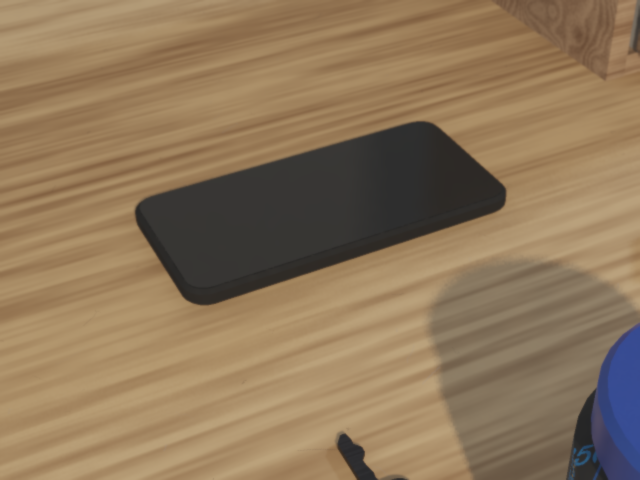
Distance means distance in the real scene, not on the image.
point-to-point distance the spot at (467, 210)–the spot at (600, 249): 5.4 cm.
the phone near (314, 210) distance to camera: 46.0 cm.
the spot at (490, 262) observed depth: 44.5 cm.
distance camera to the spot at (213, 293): 42.3 cm.
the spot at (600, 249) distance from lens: 45.1 cm.
